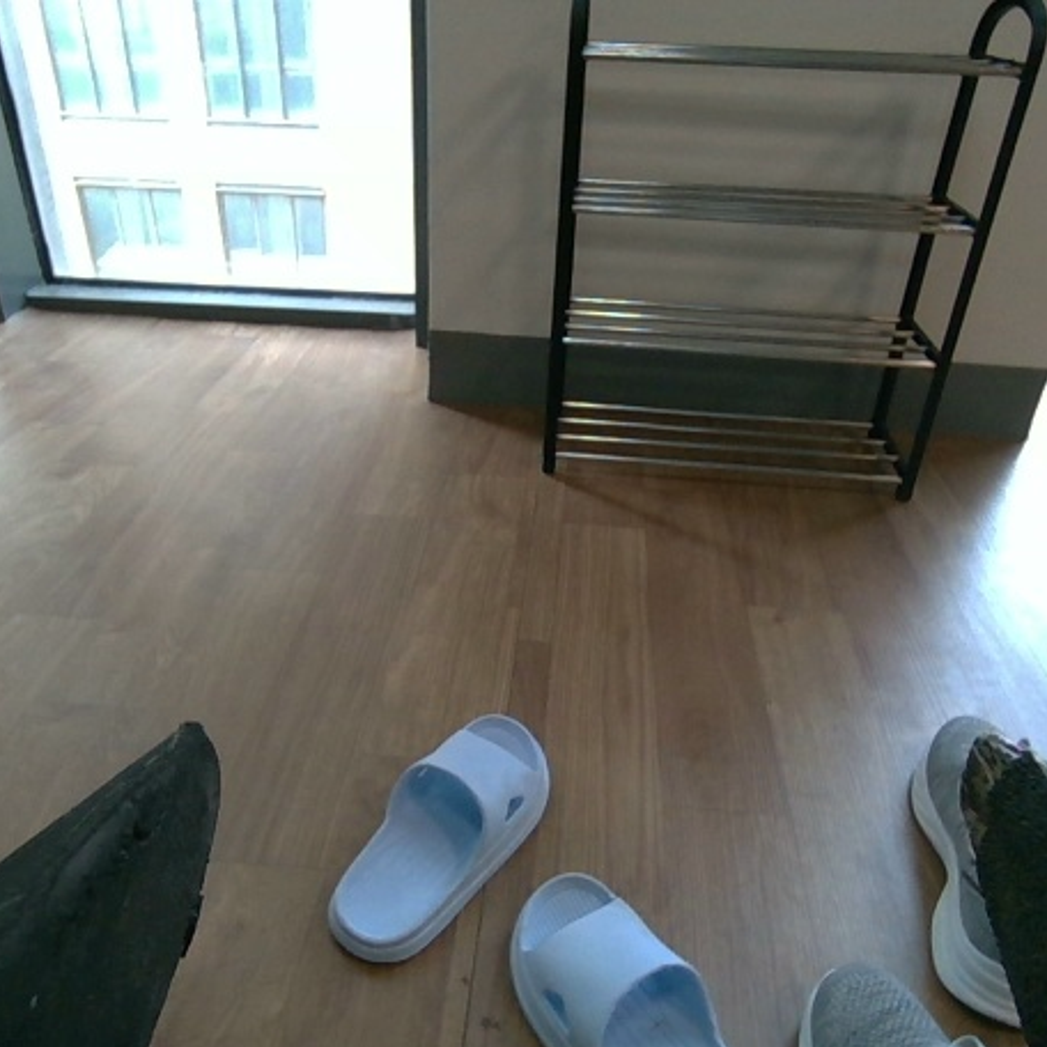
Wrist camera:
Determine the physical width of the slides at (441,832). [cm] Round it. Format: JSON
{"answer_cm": 10}
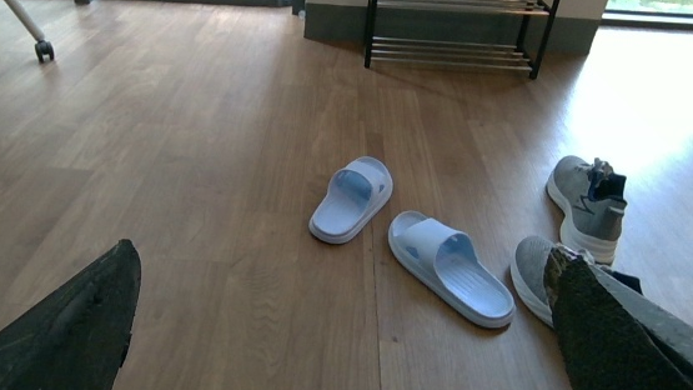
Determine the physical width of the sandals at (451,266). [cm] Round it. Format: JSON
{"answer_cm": 9}
